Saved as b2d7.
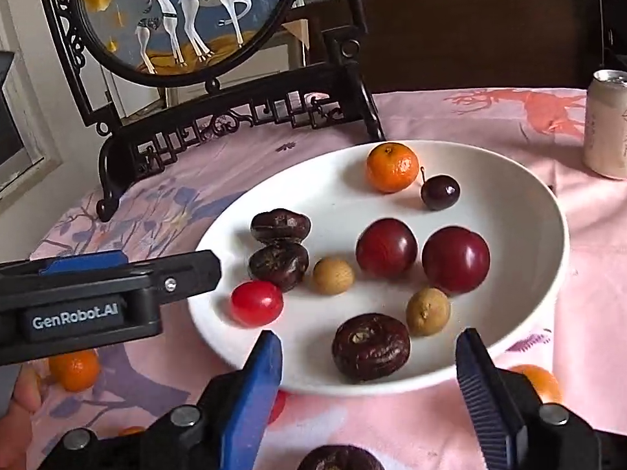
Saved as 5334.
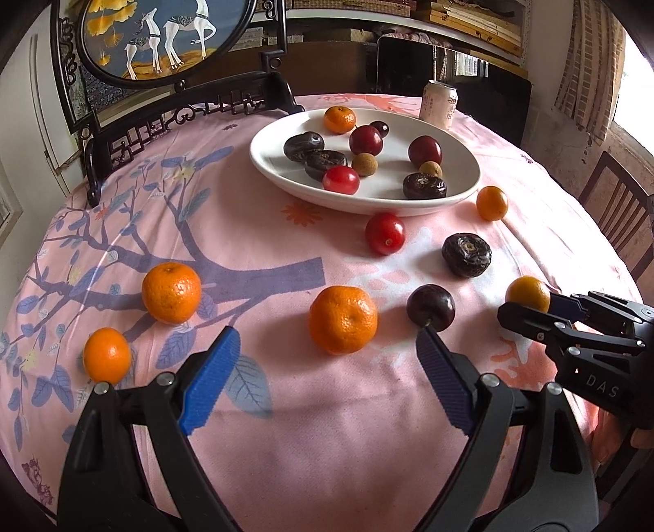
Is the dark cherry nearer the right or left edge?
right
